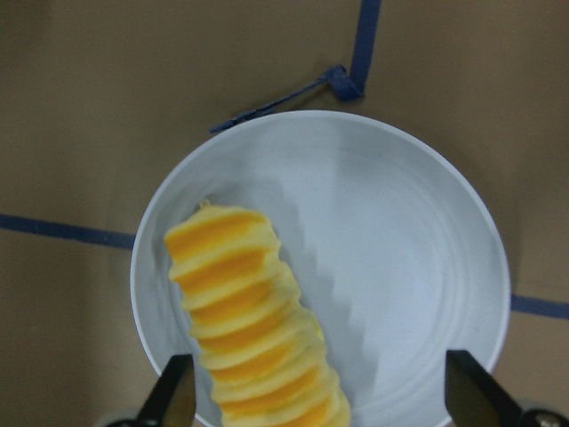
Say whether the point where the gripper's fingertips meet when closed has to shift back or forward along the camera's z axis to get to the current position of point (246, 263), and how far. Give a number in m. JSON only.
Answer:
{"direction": "forward", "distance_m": 0.041}

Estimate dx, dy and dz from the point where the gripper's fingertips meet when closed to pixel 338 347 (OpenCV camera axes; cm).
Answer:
(2.0, 2.3, 9.0)

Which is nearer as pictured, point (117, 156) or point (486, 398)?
point (486, 398)

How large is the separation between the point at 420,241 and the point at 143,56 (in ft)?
0.612

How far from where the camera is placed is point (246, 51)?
0.736 ft

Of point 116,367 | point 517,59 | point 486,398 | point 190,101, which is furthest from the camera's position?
point 116,367

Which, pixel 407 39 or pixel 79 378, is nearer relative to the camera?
pixel 407 39

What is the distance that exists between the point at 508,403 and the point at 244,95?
0.186 meters

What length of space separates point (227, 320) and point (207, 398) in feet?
0.267

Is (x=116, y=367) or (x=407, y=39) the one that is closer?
(x=407, y=39)

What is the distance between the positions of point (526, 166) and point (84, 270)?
0.268 metres

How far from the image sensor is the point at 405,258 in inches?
9.19

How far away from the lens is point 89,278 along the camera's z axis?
0.268 m

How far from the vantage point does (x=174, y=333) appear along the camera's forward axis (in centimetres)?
24.8

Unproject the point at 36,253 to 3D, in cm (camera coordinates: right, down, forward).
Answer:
(-16.3, 2.6, 27.0)

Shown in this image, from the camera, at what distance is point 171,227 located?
233mm

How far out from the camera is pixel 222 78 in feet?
0.753

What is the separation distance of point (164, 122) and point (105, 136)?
38mm

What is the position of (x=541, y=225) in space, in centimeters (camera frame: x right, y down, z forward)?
(13.7, 0.6, 22.1)

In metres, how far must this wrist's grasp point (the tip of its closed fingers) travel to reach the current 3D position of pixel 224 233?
0.076

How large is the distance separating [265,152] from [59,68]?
134 mm

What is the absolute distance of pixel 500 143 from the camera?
0.706 ft

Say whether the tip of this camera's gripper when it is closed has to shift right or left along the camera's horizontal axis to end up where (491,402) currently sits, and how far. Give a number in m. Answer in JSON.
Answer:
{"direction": "right", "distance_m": 0.044}

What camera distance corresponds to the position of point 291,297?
0.214m

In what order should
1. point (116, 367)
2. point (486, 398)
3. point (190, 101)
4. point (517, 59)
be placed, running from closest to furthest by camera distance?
1. point (486, 398)
2. point (517, 59)
3. point (190, 101)
4. point (116, 367)

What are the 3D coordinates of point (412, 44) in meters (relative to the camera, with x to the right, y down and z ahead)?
(0.065, -0.086, 0.211)

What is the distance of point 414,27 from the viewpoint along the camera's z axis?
0.687 ft
